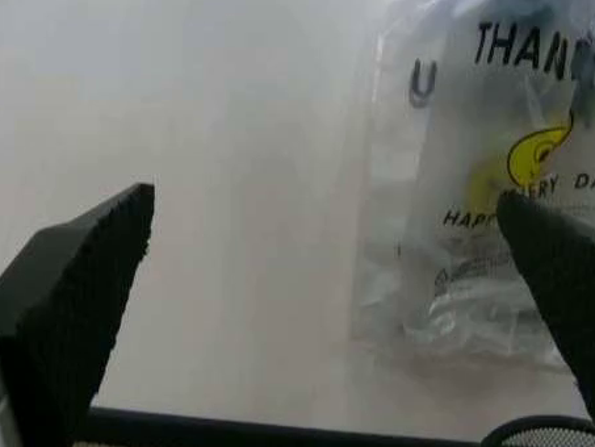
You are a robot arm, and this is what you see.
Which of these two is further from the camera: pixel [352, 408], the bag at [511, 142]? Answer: Pixel [352, 408].
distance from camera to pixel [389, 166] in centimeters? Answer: Around 47.2 cm.
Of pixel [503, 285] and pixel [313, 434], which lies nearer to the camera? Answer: Pixel [503, 285].
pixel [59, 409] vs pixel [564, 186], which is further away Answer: Pixel [564, 186].
